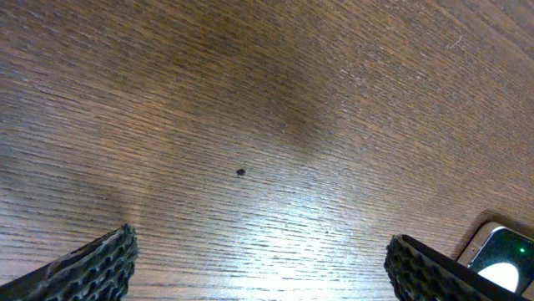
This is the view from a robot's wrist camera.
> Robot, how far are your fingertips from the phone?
Distance is 165 millimetres.
